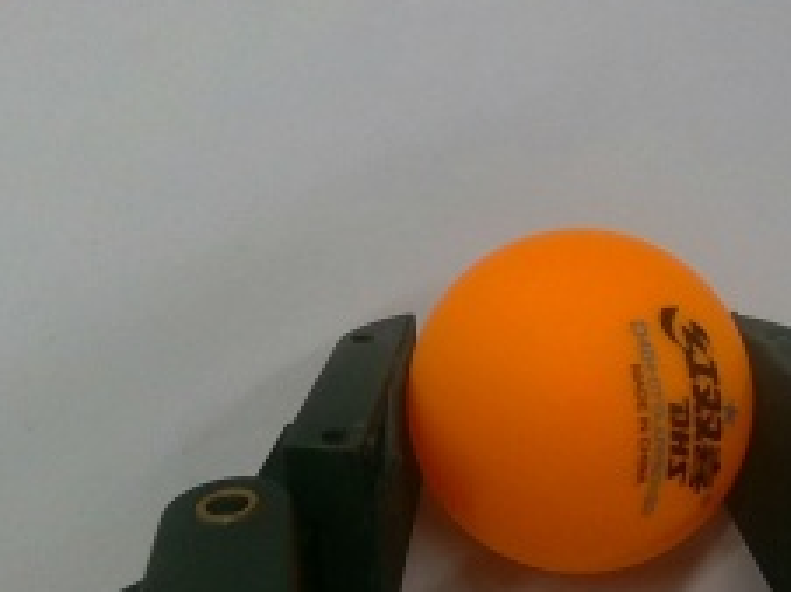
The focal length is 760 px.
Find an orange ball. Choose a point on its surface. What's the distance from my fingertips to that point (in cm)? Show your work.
Where the fingertips would meet: pixel (558, 385), depth ≈ 11.2 cm
Orange ball: pixel (579, 380), depth ≈ 7.8 cm
Ahead = object depth - fingertip depth = 7.8 - 11.2 = -3.4 cm
Right of the fingertips ≈ -0.1 cm
Down from the fingertips ≈ -0.1 cm
Straight-line distance = √(ahead² + right² + down²) = √((-3.4)² + (-0.1)² + (-0.1)²) = 3.4 cm
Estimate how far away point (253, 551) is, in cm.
6.5
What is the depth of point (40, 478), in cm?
11.0
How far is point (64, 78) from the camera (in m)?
0.15
